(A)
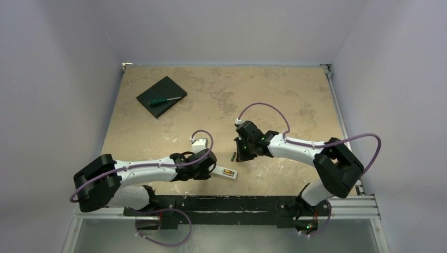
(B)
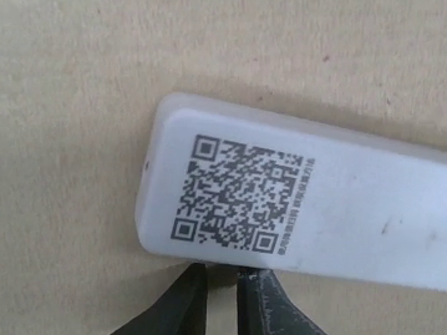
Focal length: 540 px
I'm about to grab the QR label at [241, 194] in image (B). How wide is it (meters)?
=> It's about 0.029 meters across.
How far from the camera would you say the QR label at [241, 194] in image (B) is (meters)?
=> I'd estimate 0.123 meters.
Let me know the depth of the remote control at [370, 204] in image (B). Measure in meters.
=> Roughly 0.131 meters from the viewpoint.
